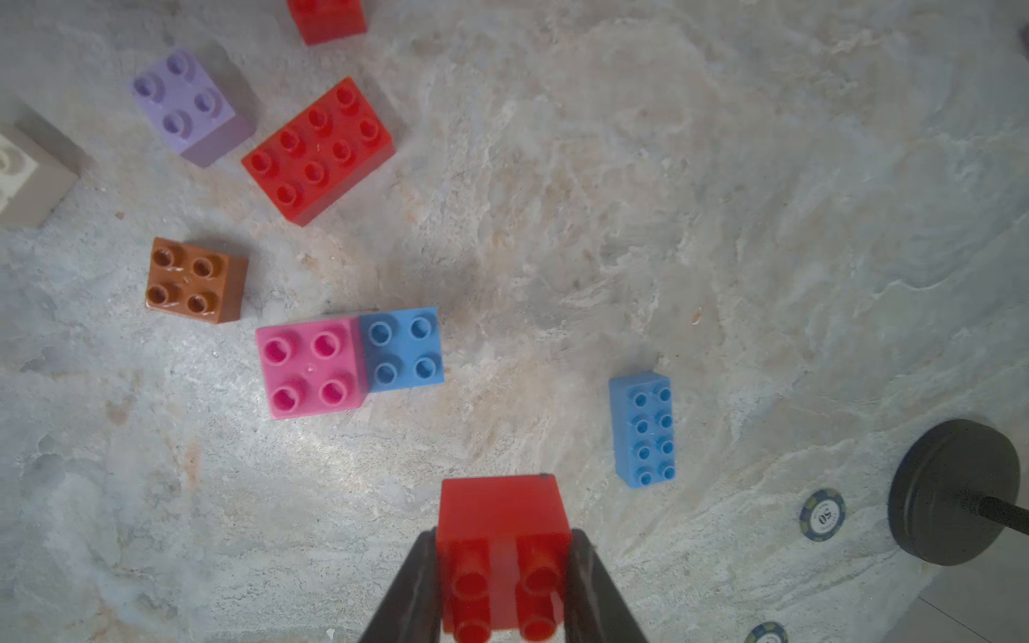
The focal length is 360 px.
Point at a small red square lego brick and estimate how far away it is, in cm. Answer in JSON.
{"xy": [501, 512], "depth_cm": 8.7}
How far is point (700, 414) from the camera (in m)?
0.26
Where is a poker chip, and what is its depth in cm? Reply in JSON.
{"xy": [822, 514], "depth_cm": 28.3}
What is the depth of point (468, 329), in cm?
21.7
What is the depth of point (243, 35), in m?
0.18
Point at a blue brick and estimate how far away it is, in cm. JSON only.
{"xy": [403, 351], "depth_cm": 15.6}
